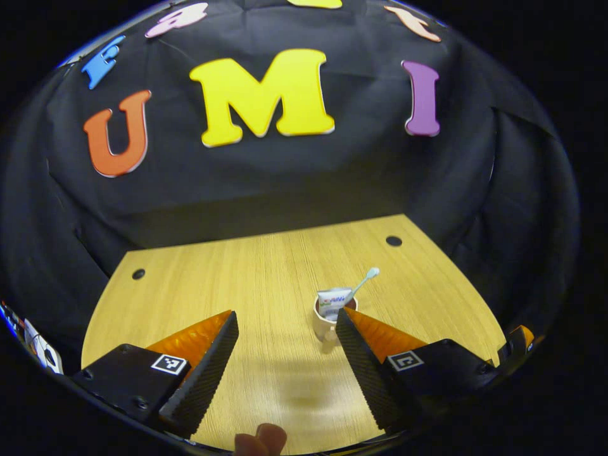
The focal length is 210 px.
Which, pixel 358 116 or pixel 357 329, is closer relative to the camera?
pixel 357 329

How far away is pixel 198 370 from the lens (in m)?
0.058

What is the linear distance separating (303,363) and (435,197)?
498mm

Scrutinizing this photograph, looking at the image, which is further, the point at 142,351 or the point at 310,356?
the point at 310,356

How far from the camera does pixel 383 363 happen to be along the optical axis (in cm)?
6.6

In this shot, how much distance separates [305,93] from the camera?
274 millimetres

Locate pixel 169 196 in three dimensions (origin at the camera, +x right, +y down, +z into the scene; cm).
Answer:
(-25.6, -7.1, 32.2)

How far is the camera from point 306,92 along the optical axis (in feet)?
0.897

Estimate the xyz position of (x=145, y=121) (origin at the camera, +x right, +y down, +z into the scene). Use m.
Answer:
(-0.274, -0.220, 0.227)

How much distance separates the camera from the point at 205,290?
36.6 centimetres

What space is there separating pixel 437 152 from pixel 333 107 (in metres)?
0.270

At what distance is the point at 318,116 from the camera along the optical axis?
0.990 ft

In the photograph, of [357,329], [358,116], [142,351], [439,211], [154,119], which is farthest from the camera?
[439,211]

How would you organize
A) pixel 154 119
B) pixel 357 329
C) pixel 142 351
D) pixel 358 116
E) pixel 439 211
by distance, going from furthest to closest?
pixel 439 211
pixel 358 116
pixel 154 119
pixel 357 329
pixel 142 351

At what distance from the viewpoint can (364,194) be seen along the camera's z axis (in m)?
0.426

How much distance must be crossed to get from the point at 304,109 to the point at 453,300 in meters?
0.520

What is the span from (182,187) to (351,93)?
14.67 inches

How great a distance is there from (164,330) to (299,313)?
281 millimetres

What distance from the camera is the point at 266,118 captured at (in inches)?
11.22

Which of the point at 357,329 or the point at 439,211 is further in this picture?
the point at 439,211

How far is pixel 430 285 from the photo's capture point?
1.206ft

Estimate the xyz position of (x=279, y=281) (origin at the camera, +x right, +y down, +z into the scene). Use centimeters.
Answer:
(-4.8, 12.2, 39.1)

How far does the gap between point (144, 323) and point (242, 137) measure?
472 mm
